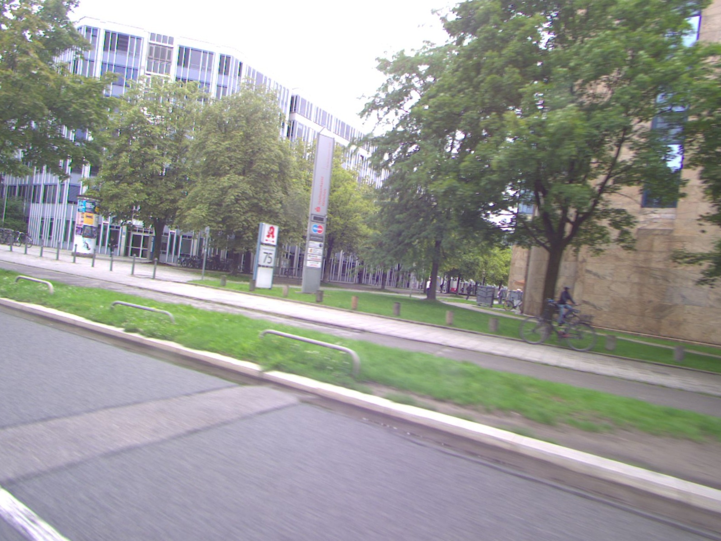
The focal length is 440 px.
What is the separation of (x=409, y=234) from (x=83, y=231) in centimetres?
2319

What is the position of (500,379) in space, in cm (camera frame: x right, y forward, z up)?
(221, 697, -165)

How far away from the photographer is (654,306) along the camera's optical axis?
21.1m

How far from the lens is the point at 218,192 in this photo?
89.1 feet

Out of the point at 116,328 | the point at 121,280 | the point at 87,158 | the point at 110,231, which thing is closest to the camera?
the point at 116,328

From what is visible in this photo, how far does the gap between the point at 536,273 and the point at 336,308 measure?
15499 millimetres

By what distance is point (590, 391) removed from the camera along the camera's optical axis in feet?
22.3

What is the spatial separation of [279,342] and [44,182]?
54650 mm

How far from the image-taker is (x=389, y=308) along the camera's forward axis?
1753cm

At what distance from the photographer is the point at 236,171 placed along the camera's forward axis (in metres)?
27.4

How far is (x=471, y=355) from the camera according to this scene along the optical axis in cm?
925

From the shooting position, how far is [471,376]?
22.7ft

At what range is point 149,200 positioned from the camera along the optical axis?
107 ft

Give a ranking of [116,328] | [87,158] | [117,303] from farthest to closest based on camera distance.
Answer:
[87,158] → [117,303] → [116,328]

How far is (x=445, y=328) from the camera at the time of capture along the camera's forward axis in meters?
13.1

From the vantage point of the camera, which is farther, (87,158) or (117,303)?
(87,158)

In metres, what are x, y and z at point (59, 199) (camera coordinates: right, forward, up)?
(-31.30, 46.68, 7.09)

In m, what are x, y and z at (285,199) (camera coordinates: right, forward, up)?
(-4.86, 29.08, 4.43)

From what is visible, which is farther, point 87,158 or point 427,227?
point 427,227

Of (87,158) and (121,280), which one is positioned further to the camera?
(121,280)

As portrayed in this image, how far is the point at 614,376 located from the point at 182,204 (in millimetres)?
30959

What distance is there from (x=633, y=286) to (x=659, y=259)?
168 centimetres

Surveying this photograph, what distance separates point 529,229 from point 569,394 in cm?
857
